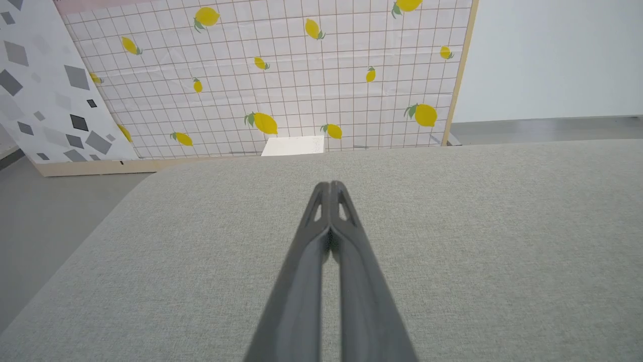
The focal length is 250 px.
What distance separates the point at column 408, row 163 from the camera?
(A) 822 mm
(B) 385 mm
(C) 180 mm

B

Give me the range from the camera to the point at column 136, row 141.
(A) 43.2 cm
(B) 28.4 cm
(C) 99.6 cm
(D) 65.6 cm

C

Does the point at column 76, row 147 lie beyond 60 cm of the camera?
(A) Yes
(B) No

A

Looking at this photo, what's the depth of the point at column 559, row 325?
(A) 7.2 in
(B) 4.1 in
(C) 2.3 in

A

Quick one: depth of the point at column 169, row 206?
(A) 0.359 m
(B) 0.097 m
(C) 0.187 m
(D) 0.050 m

A

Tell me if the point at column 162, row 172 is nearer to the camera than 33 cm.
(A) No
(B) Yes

A

